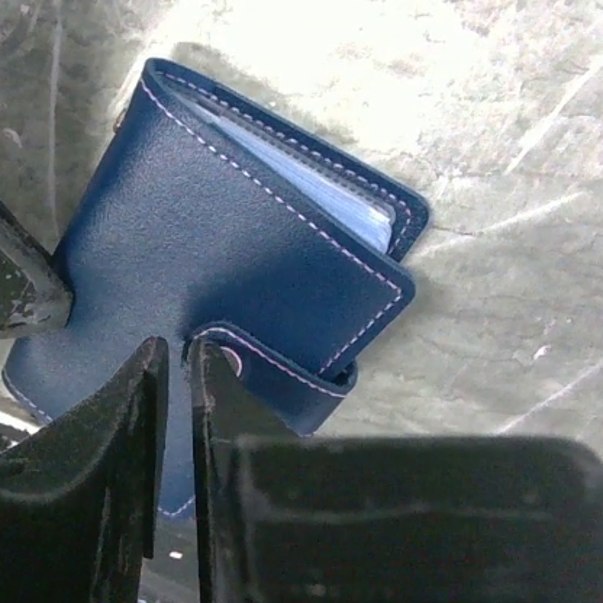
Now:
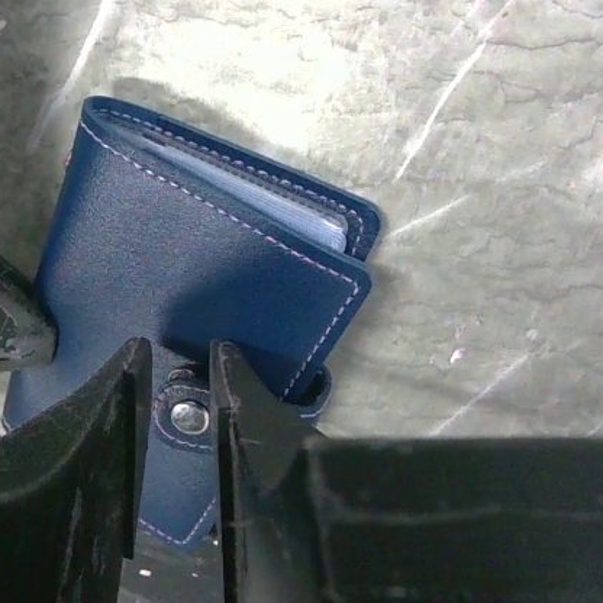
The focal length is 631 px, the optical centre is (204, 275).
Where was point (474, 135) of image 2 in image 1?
[598, 132]
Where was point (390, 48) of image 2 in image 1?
[524, 36]
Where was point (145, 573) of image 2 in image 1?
[175, 555]
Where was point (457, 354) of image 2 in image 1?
[542, 351]
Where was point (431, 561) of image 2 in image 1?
on the gripper
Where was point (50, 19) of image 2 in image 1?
out of view
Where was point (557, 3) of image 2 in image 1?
out of view
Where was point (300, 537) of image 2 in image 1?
on the gripper
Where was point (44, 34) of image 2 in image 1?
out of view
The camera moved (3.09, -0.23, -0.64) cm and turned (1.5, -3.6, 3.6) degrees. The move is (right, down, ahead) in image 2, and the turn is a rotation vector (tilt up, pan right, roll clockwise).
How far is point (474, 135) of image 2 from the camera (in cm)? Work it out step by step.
In image 1: (598, 132)
Lens distortion: small
Without the rotation = (598, 132) rotated by (-1.5, 3.6, -3.6) degrees = (643, 117)
Shift in x = 643 - 474 = 169 px
Pixels from centre = 643 - 204 = 439 px
Depth = (focal length · move right - pixels from centre · move ahead) / shift = (631 · 3.09 - 439 · (-0.64)) / 169 = (1949.79 - (-280.96)) / 169 = 2230.75 / 169 = 13.2 cm
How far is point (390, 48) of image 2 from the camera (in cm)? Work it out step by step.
In image 1: (524, 36)
Lens distortion: small
Without the rotation = (524, 36) rotated by (-1.5, 3.6, -3.6) degrees = (556, 26)
Shift in x = 556 - 390 = 166 px
Pixels from centre = 556 - 204 = 352 px
Depth = (focal length · move right - pixels from centre · move ahead) / shift = (631 · 3.09 - 352 · (-0.64)) / 166 = (1949.79 - (-225.28)) / 166 = 2175.07 / 166 = 13.1 cm
